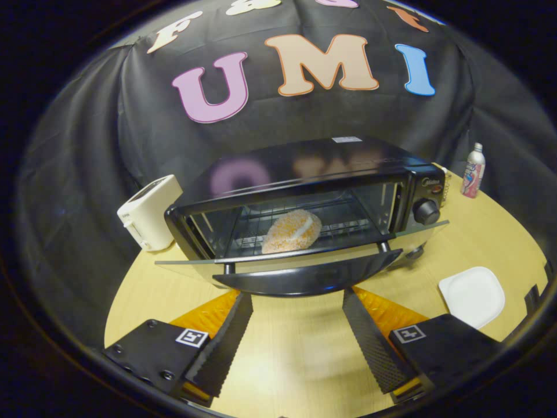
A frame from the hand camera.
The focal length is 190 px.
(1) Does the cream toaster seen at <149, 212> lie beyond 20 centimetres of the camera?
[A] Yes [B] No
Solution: [A]
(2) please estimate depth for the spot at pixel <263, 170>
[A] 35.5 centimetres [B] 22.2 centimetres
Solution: [B]
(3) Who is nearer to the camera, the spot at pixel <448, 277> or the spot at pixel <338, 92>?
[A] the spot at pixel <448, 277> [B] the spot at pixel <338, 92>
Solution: [A]
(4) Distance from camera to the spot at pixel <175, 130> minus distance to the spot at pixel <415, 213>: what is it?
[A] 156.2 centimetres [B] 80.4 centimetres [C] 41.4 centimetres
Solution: [C]
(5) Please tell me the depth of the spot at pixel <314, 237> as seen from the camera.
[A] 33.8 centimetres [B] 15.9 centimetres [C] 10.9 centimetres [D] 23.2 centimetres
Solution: [D]
